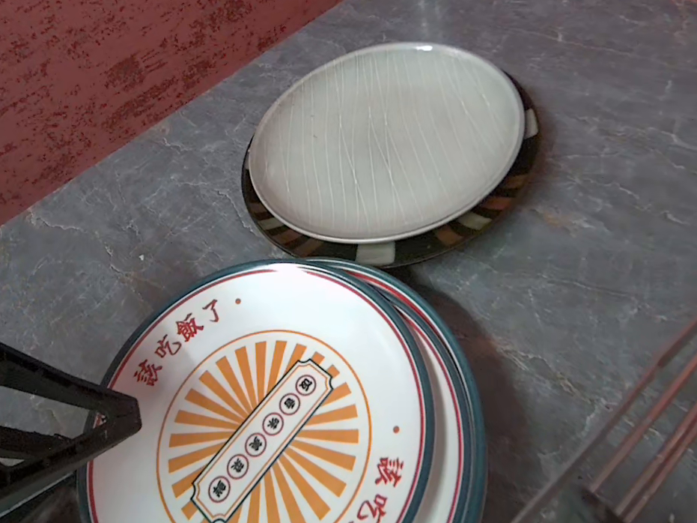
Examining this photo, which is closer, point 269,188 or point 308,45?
point 269,188

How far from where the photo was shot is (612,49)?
430mm

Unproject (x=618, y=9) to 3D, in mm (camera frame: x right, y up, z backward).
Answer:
(237, 211, -458)

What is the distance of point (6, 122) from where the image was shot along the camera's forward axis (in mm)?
470

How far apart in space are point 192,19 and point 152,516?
0.47 metres

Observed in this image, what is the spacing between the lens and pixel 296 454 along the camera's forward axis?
26.1cm

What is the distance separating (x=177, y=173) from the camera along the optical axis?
0.46 metres

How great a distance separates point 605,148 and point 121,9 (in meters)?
0.46

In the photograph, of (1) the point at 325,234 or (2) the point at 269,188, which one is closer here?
(1) the point at 325,234

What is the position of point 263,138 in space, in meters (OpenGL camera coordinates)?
(-0.072, 0.096, -0.407)

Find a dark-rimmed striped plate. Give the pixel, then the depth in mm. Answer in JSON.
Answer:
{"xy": [495, 209], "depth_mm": 326}

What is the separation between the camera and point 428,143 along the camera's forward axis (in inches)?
15.06

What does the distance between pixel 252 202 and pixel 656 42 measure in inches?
13.79

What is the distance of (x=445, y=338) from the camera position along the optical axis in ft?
0.89

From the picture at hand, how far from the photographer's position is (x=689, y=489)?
0.810 feet

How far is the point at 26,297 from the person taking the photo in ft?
1.33

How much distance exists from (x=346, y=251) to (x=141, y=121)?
1.171 feet

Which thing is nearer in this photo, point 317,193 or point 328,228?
point 328,228
